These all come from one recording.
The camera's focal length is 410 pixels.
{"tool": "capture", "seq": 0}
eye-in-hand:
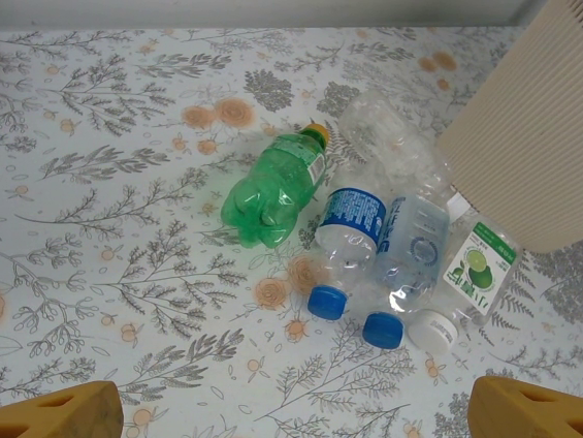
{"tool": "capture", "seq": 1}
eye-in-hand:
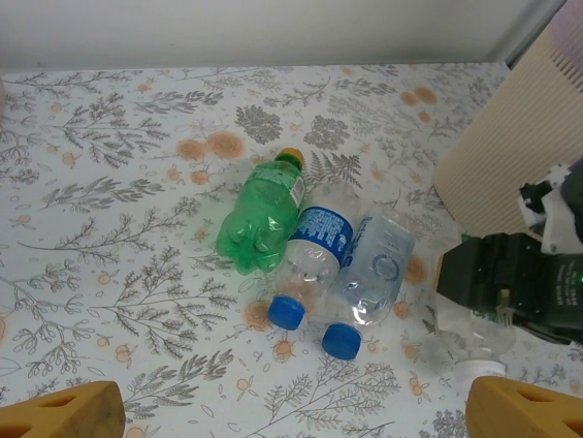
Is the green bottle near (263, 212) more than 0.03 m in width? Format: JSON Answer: {"result": true}
